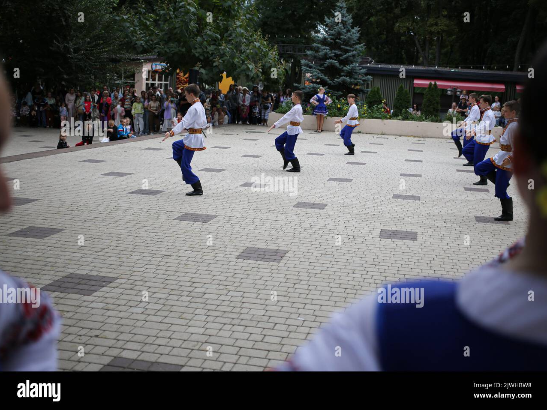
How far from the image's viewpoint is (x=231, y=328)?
529cm

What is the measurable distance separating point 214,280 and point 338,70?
27332 mm

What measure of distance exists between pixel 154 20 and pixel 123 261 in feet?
91.2

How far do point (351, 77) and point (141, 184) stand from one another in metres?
21.9

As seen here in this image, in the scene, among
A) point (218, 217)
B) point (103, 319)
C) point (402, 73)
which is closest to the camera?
point (103, 319)

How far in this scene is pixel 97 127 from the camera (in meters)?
24.6

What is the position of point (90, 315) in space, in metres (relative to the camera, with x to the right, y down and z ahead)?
(-1.58, 0.95, 5.54)

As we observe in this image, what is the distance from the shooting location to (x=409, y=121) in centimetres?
2798

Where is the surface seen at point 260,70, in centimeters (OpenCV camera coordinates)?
(-59, -627, 2983)

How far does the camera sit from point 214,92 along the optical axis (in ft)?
98.1

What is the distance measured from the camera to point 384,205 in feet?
36.9

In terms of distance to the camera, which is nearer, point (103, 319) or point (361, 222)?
point (103, 319)

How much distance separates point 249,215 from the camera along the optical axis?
1002 centimetres

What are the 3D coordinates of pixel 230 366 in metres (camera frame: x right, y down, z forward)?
(-0.30, 1.14, 4.53)

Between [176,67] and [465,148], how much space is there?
55.7 feet

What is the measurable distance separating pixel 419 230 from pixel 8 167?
923 centimetres

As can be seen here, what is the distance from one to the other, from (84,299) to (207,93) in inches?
1027

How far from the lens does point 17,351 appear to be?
1.17 metres

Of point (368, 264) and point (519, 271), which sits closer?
point (519, 271)

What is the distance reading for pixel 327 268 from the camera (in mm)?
7183

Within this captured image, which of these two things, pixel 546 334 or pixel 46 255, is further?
pixel 46 255

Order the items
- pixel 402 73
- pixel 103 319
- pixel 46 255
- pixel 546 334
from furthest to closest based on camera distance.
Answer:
pixel 402 73, pixel 46 255, pixel 103 319, pixel 546 334

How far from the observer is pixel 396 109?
3001 centimetres
